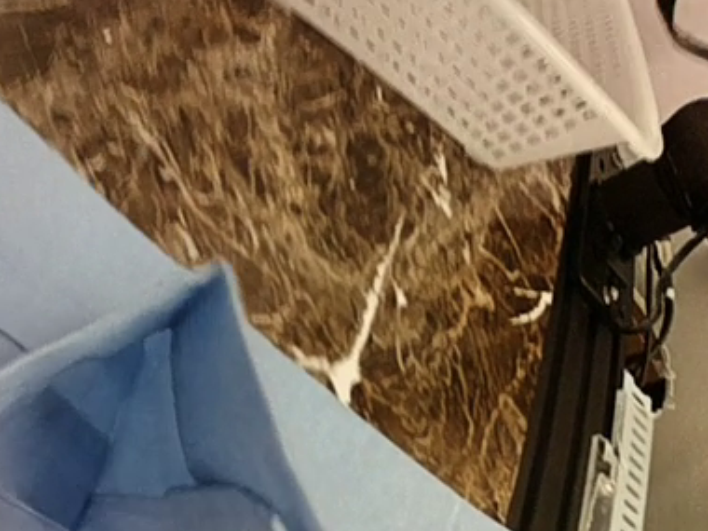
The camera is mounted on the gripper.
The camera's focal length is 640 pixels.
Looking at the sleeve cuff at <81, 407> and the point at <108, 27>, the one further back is the point at <108, 27>.
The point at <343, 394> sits 25.8 centimeters from the camera.
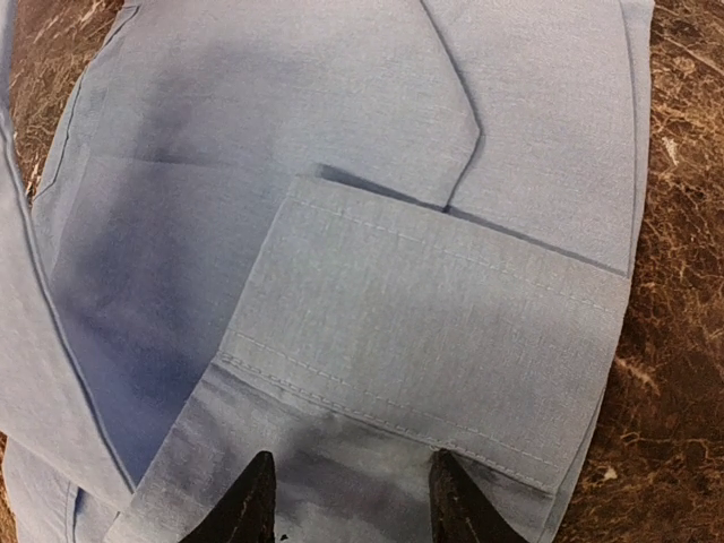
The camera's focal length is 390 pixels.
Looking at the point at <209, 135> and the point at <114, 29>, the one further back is the point at <114, 29>.
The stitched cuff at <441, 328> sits 9.4 centimeters from the camera.
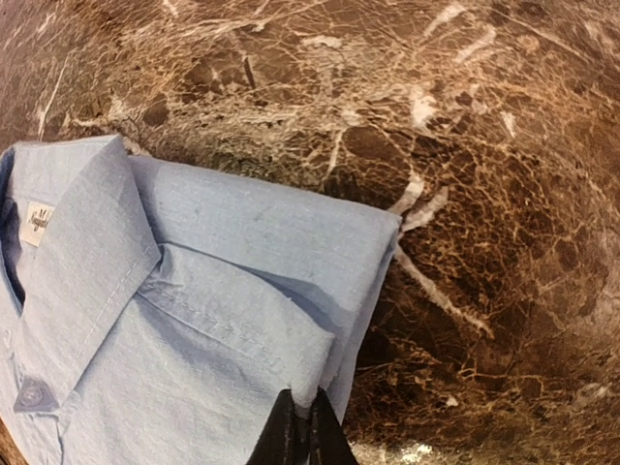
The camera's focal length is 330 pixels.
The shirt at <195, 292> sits 10.2 centimeters from the camera.
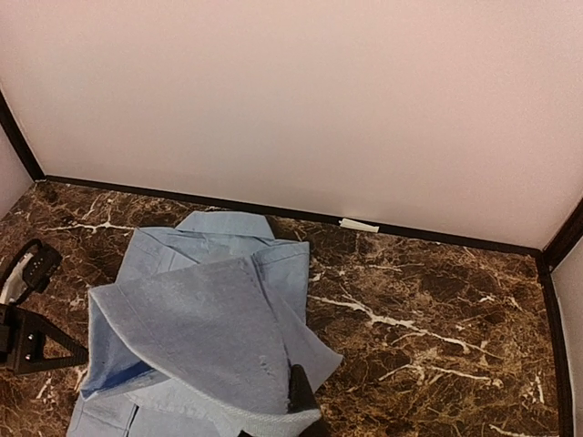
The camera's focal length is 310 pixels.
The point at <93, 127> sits 50.7 centimeters from the camera.
